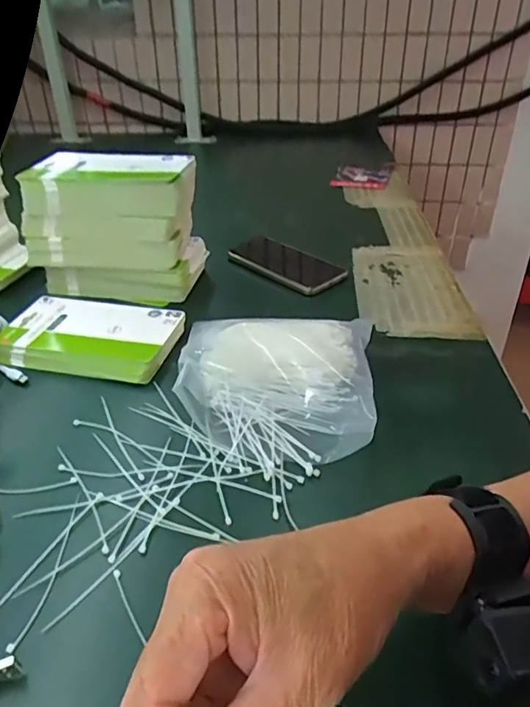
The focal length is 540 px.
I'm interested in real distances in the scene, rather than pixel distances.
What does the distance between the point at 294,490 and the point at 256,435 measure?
0.060 metres

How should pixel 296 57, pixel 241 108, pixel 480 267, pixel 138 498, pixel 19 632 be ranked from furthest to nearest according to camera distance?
1. pixel 480 267
2. pixel 241 108
3. pixel 296 57
4. pixel 138 498
5. pixel 19 632

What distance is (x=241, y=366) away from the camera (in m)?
0.490

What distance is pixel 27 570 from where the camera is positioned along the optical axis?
0.359 metres

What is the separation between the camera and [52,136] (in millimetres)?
1142

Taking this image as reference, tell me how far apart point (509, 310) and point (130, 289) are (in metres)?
1.399

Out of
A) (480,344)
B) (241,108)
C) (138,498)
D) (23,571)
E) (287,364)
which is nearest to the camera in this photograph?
(23,571)

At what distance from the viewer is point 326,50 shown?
1066 mm

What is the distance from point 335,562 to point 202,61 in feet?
4.030

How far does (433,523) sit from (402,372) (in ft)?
0.888

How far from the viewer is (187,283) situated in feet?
2.050

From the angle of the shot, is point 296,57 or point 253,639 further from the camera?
point 296,57

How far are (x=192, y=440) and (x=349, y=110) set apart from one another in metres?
1.074

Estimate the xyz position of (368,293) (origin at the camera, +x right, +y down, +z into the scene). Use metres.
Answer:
(0.126, -0.072, 0.648)

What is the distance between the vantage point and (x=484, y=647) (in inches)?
9.30

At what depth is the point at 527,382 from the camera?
5.867 ft

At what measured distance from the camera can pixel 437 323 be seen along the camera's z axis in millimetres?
583

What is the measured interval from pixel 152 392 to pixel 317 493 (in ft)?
0.616

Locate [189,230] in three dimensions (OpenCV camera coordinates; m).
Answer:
(-0.090, -0.146, 0.639)

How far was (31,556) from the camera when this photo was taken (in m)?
0.369

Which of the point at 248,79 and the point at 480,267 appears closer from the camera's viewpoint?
the point at 248,79

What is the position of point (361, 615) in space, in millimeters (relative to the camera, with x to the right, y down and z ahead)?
(38, 104, 214)

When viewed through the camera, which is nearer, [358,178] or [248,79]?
[358,178]
